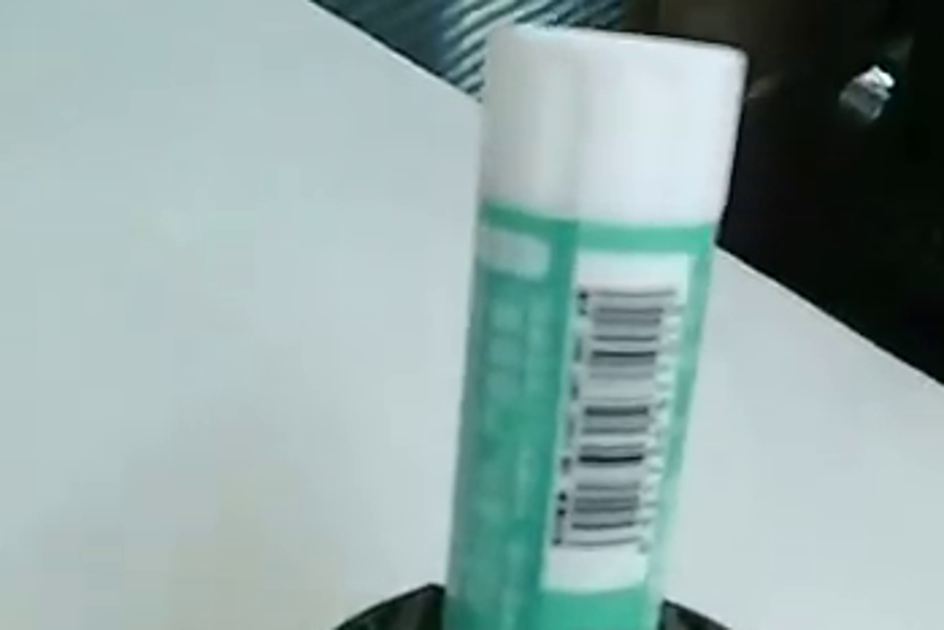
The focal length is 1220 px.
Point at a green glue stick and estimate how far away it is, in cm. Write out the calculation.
Pixel: (599, 336)
Edges: (455, 482), (670, 507)
Size in the image = sqrt((670 - 455)^2 + (507 - 482)^2) = 216 px
True size ≈ 2.1 cm
Distance from the camera = focal length * true size / size in the image = 1220 * 2.1 / 216 = 11.9 cm
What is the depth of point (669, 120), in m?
0.10
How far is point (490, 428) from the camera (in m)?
0.12
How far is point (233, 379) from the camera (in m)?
0.37
